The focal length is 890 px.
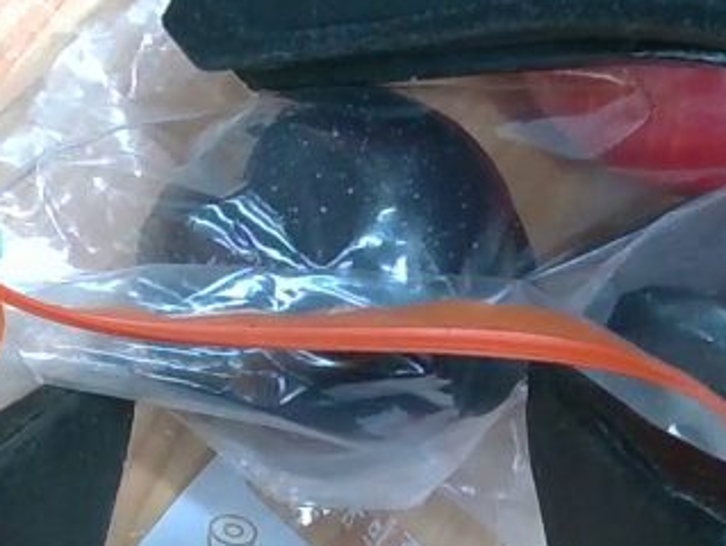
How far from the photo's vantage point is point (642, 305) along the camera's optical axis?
6.38 inches

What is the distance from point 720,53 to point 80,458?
98 mm

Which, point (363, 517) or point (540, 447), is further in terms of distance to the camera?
point (363, 517)

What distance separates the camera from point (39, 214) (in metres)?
0.16

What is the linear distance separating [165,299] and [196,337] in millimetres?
11

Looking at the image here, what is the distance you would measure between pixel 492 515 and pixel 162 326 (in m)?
0.11

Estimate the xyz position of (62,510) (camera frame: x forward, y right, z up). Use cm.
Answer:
(11.8, -4.0, -3.2)

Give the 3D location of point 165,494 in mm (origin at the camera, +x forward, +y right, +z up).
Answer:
(173, -39, -43)

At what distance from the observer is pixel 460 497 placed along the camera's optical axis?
195 millimetres

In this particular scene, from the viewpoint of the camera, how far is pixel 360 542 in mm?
189

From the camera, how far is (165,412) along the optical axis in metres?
0.17

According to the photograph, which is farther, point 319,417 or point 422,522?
point 422,522

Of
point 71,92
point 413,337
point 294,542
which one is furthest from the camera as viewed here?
point 294,542

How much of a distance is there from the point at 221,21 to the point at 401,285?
0.161 ft

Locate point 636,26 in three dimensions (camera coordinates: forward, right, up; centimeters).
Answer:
(9.5, 2.9, 2.7)

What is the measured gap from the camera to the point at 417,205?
12.6 centimetres

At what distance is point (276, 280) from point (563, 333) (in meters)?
0.04

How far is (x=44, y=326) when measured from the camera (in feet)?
0.41

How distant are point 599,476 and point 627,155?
0.241ft

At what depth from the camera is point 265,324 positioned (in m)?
0.12

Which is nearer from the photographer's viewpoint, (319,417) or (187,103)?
(319,417)

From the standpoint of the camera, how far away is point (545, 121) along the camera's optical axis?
0.534ft

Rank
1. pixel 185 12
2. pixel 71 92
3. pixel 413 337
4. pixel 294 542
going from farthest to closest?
pixel 294 542 → pixel 71 92 → pixel 185 12 → pixel 413 337
